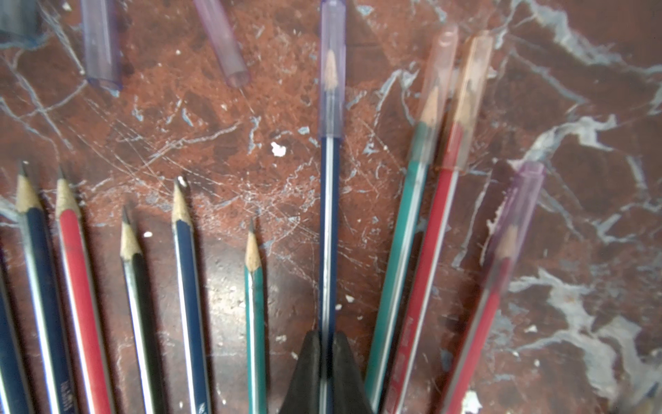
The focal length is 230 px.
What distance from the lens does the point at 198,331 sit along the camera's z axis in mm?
95

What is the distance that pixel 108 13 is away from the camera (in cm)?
9.0

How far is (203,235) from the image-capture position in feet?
0.320

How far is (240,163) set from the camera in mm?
95

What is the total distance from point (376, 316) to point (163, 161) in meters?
0.107

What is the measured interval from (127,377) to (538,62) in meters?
0.210

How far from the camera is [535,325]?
9.5cm

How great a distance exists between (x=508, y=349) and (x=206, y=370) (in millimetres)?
126

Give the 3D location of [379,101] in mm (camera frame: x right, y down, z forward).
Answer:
(22, -40, 93)

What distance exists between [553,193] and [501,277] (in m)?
0.037

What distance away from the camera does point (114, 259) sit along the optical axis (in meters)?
0.099

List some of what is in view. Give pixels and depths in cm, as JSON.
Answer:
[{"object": "blue pencil", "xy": [329, 233], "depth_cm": 9.0}]

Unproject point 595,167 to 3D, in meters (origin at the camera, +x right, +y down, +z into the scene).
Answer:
(0.107, -0.015, 0.092)

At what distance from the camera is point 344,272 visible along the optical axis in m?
0.097

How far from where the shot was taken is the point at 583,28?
8.9 cm
